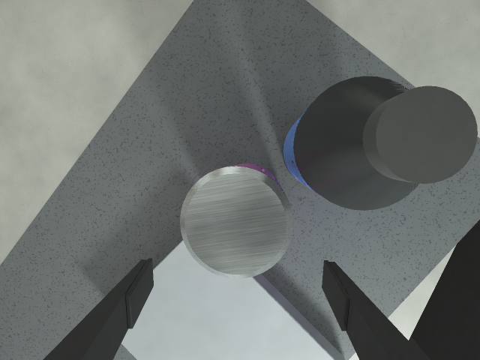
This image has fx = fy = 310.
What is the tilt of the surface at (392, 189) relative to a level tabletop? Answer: Roughly 62°.
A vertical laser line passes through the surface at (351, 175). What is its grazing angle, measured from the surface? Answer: Roughly 28°.
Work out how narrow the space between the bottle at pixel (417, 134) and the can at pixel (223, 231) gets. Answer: Roughly 0.5 in.
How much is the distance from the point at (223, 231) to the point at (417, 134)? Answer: Roughly 4.4 in.
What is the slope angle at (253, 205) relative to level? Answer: Roughly 0°.
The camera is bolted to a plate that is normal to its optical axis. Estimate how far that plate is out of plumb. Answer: Roughly 84°.
